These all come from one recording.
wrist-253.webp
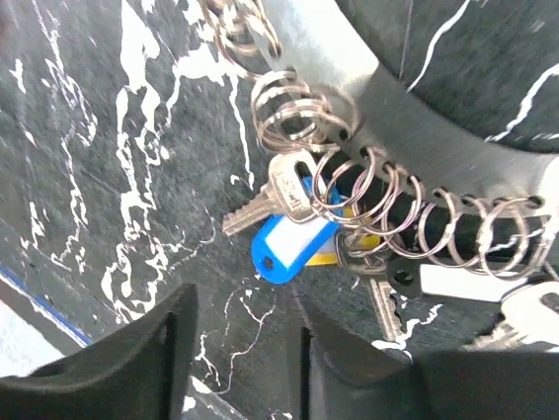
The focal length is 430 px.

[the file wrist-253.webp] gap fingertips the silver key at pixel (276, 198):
1.5 inches
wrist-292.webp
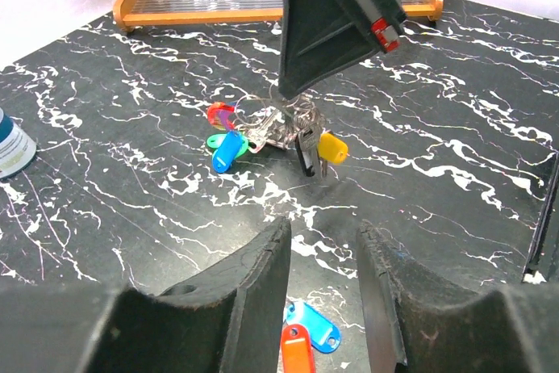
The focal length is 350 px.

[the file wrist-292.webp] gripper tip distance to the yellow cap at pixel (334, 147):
6.7 inches
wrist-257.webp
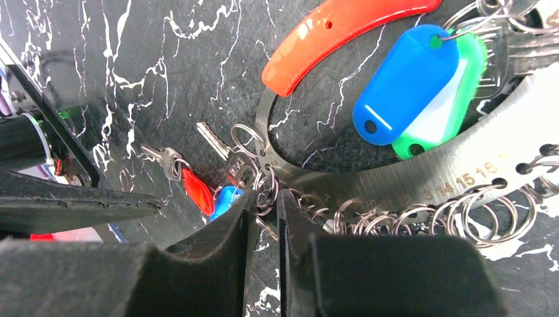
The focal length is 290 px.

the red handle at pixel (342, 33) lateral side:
Right
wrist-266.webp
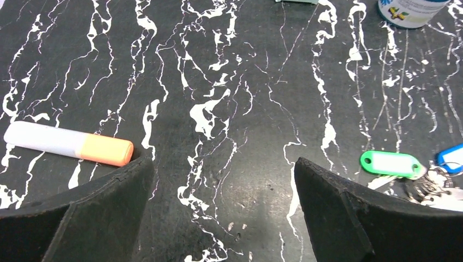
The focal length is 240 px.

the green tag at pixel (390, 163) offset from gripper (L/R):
Right by 6.0 inches
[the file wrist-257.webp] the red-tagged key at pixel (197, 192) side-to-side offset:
Left by 1.8 inches
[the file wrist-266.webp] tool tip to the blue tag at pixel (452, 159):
9.0 inches
